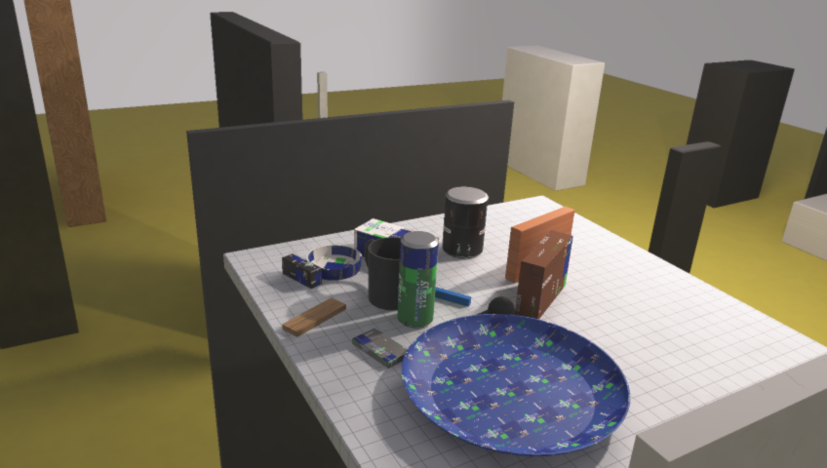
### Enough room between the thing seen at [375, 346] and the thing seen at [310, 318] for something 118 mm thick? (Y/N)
N

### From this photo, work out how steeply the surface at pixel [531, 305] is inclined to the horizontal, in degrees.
Roughly 90 deg

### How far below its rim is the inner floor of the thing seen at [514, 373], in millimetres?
Roughly 25 mm

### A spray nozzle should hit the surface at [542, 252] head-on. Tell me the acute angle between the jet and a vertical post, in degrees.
Roughly 0 deg

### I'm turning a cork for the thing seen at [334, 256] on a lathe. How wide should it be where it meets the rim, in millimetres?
Roughly 87 mm

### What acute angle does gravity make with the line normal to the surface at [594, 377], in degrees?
Roughly 28 deg

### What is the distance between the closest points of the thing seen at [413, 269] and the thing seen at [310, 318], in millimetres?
Roughly 80 mm

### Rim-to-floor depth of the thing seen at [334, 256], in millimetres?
Roughly 18 mm

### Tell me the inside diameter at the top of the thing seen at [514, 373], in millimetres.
Roughly 275 mm

